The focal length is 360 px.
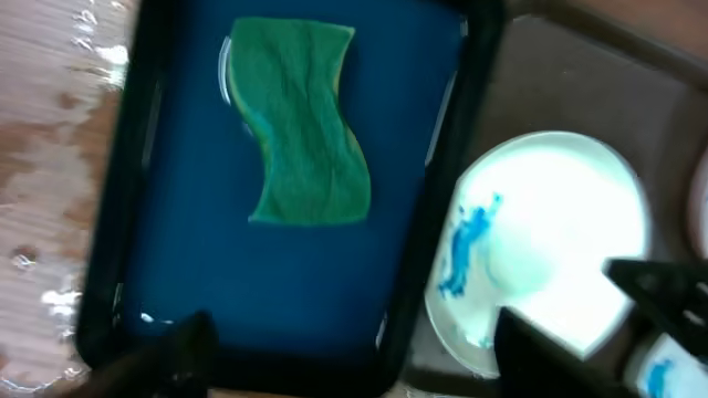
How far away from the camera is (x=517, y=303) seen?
28.0 cm

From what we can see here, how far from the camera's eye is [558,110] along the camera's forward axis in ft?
0.862

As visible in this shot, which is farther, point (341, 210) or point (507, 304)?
point (507, 304)

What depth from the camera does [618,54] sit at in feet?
0.869

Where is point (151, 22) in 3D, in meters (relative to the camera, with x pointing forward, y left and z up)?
(0.181, 0.104, 0.091)

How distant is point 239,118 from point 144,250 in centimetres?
9.9

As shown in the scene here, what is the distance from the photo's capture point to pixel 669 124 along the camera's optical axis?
0.286 meters

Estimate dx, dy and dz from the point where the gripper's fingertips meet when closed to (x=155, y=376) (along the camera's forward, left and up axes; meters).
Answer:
(-0.027, 0.037, 0.000)

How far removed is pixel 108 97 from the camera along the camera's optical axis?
0.203 meters

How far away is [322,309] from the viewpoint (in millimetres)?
247

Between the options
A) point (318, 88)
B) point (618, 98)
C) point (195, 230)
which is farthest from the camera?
point (618, 98)

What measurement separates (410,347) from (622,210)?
20.0 cm

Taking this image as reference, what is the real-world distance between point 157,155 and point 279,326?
0.134m

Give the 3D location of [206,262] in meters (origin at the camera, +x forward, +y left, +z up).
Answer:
(0.226, 0.093, -0.040)

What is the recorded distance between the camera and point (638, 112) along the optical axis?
0.278m

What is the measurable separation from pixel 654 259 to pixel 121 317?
41.2 cm

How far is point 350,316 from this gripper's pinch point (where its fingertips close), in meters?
0.164

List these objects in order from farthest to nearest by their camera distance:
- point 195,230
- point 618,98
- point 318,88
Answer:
point 618,98, point 195,230, point 318,88

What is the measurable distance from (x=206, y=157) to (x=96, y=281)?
0.301 ft

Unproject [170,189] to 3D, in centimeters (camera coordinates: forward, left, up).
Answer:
(21.4, 11.0, 0.6)

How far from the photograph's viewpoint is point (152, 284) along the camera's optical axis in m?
0.221

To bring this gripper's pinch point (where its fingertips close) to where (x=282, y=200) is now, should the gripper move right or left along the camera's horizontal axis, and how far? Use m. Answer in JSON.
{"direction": "left", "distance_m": 0.039}

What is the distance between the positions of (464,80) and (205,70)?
0.157m

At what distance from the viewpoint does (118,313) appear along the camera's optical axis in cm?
21.9

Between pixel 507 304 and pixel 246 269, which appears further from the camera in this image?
pixel 507 304

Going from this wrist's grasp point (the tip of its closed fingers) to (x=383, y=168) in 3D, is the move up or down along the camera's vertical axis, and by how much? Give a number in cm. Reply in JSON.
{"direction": "up", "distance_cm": 5.4}

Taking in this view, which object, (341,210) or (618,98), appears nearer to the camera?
(341,210)
